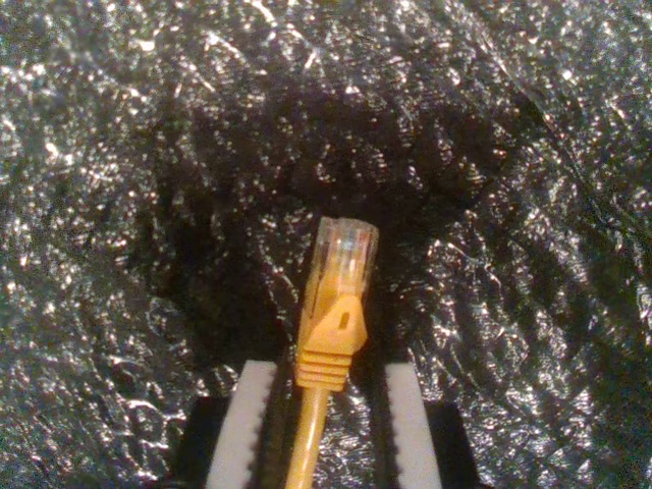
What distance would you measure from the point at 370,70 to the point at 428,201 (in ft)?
0.099

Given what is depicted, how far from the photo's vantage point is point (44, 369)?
0.139 meters

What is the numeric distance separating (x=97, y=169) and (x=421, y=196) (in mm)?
67

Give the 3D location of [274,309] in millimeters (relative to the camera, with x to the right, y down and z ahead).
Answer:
(-13, 15, 139)

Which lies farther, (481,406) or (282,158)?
(481,406)

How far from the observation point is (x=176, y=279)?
13.4 cm

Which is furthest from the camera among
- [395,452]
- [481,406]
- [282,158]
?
[481,406]

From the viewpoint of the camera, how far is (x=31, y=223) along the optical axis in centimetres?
12.7

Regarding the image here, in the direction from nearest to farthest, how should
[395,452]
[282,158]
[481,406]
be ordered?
[395,452]
[282,158]
[481,406]

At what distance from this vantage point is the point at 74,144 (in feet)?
0.403

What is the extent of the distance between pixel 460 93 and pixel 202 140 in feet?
0.174

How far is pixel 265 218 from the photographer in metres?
0.131

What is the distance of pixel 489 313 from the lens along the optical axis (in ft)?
0.474

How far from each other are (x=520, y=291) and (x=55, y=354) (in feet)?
0.344

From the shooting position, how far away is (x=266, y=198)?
130 millimetres

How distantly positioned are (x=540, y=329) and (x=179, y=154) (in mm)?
91

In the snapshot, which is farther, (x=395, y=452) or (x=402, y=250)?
(x=402, y=250)

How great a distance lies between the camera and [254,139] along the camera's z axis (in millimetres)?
126

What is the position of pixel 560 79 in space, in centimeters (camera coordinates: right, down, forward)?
(4.6, -3.3, 12.7)

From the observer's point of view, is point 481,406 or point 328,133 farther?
point 481,406

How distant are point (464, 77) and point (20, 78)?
85 mm

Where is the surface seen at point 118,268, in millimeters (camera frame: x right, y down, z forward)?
(-46, 6, 132)

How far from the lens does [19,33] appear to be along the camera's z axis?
115 mm
